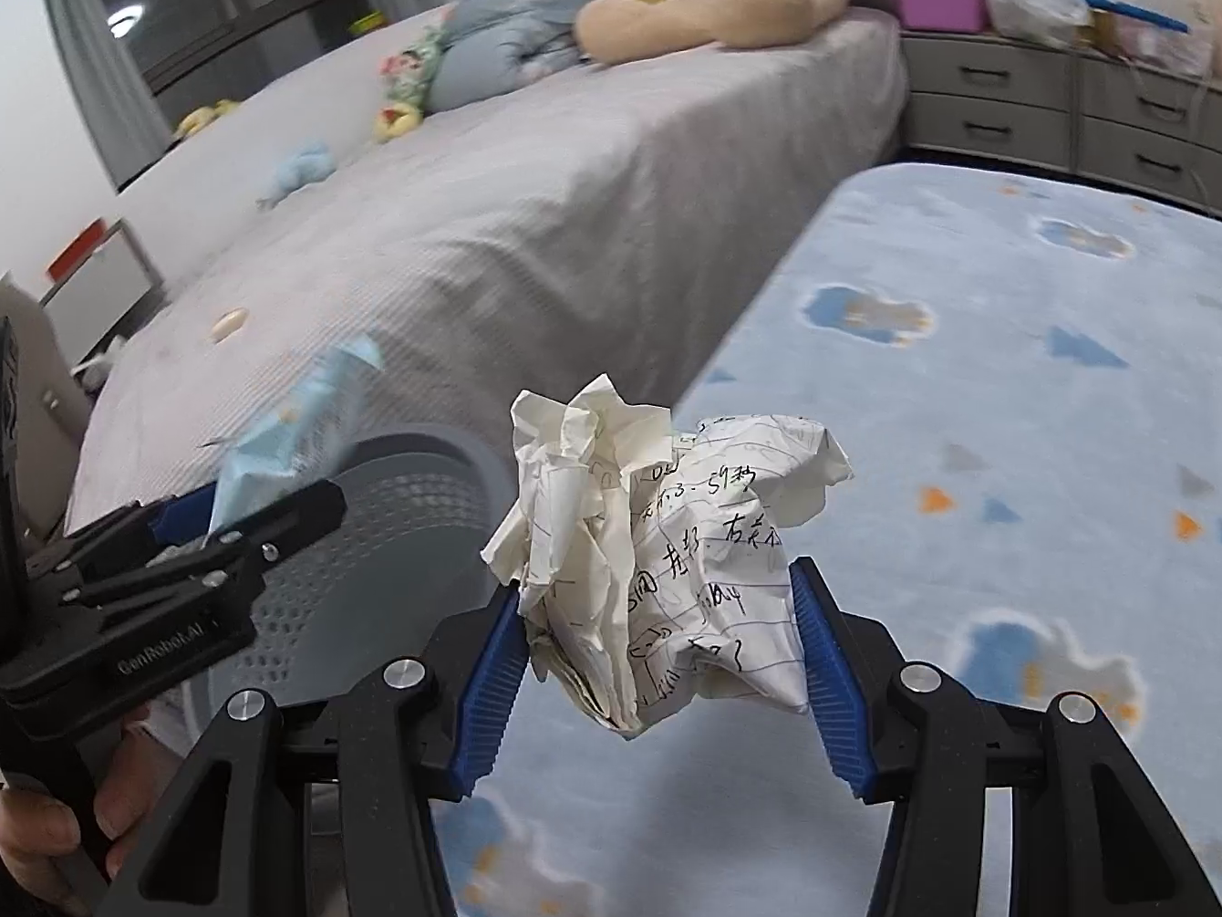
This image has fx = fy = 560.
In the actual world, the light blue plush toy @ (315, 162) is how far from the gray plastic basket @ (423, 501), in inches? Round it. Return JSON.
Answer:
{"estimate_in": 60}
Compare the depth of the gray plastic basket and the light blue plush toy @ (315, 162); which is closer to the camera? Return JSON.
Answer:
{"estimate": "gray plastic basket"}
